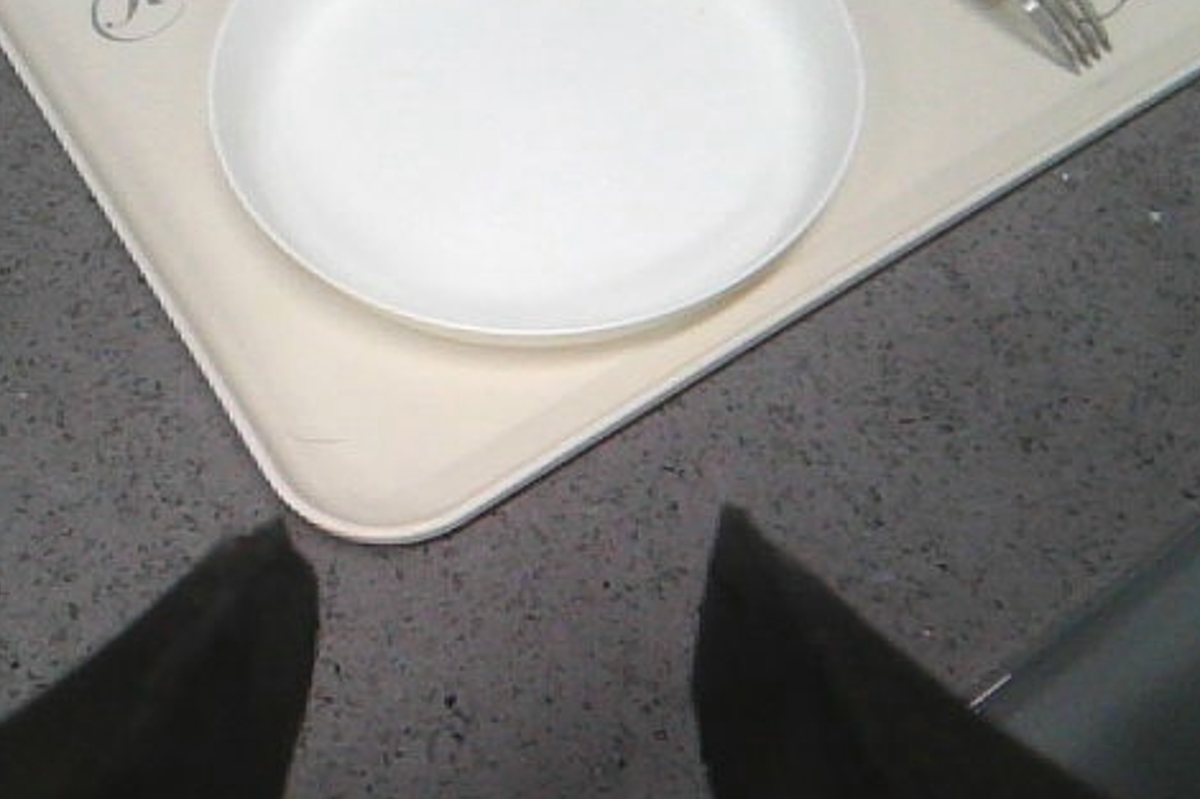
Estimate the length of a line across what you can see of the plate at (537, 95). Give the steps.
Actual span ≈ 18.2 cm
Opposite edges: (210, 95), (861, 95)
Span in the image = 861 − 210 = 651 px
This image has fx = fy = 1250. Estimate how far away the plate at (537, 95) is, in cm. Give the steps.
Distance = focal length × actual span ÷ span in the image = 1250 × 18.2 ÷ 651 = 34.9 cm
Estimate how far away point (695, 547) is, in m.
0.293
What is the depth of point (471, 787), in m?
0.267
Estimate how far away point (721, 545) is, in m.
0.120
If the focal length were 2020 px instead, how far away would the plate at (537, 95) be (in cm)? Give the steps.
Distance = focal length × actual span ÷ span in the image = 2020 × 18.2 ÷ 651 = 56.5 cm
